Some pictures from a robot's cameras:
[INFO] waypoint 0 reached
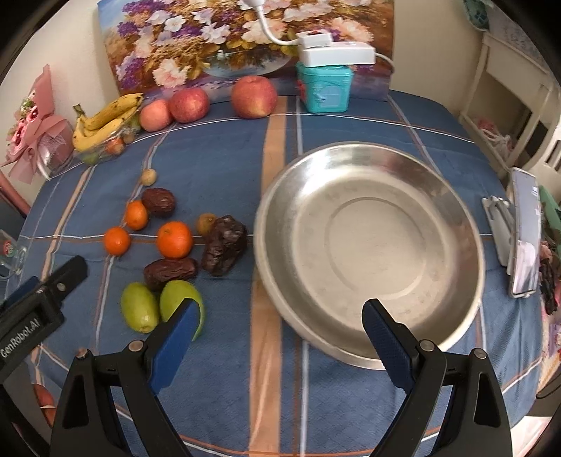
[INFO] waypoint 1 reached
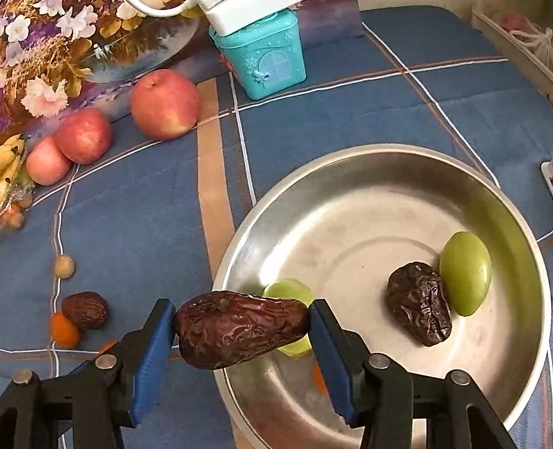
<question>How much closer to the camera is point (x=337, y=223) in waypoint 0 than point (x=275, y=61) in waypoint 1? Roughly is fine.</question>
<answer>2 in</answer>
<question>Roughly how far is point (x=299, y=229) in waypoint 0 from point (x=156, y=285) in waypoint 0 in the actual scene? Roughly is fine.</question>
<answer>6 in</answer>
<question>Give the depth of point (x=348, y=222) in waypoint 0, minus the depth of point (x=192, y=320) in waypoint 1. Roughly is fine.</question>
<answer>4 in</answer>
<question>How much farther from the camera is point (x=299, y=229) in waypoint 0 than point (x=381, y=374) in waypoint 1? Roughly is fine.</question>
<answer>5 in</answer>
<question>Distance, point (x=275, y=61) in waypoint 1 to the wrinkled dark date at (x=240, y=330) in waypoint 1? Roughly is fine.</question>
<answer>10 in</answer>
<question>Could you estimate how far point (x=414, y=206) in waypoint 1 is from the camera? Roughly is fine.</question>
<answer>8 in</answer>
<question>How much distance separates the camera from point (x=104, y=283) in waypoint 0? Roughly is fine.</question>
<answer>8 in</answer>
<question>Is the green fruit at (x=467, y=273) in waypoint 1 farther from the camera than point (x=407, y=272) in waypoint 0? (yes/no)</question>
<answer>no</answer>
